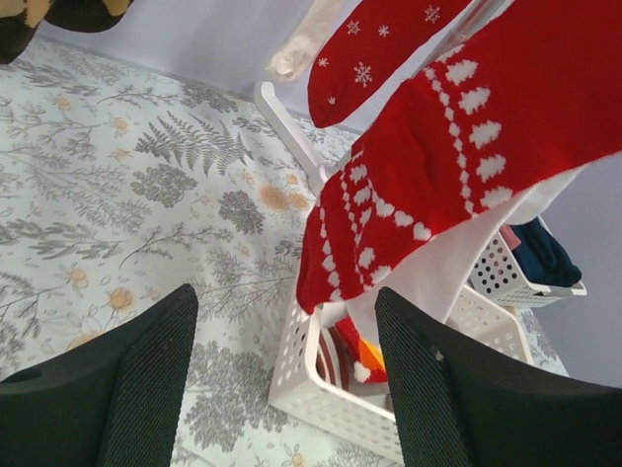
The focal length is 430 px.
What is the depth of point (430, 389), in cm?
9.2
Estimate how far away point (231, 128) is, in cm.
56.4
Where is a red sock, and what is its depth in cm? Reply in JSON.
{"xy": [446, 168], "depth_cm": 19.4}
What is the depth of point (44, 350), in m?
0.299
